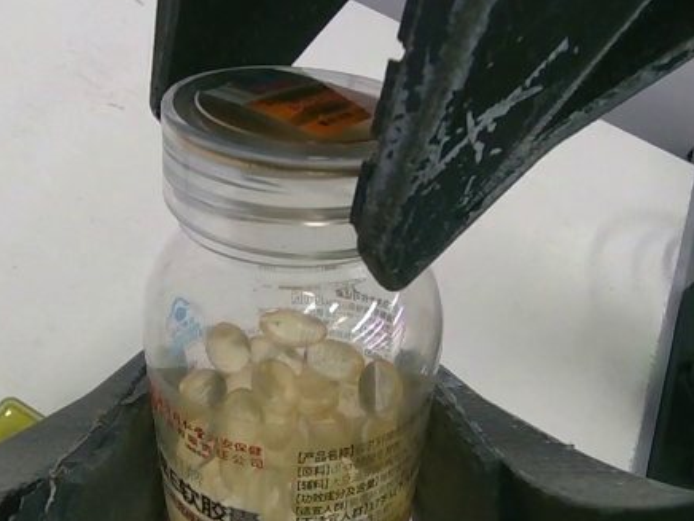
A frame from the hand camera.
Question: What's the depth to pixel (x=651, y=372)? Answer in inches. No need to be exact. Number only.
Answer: 16

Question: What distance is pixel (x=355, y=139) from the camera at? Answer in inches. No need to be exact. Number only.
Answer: 3

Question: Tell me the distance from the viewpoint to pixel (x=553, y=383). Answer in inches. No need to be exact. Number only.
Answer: 15

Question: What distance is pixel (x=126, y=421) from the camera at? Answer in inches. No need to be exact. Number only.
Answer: 4

